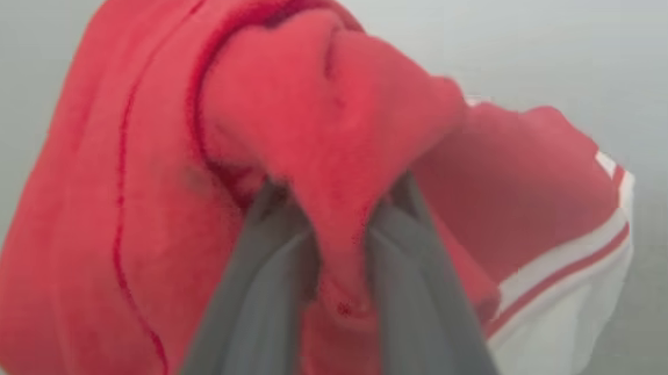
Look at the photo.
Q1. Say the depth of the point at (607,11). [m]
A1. Around 0.448 m.

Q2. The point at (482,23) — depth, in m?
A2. Around 0.517 m.

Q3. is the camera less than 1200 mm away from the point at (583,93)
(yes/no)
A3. Yes.

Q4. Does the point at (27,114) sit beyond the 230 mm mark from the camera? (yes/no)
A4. Yes.

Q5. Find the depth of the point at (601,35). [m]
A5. Around 0.465 m.

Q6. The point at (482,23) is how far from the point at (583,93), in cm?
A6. Around 11.5 cm.

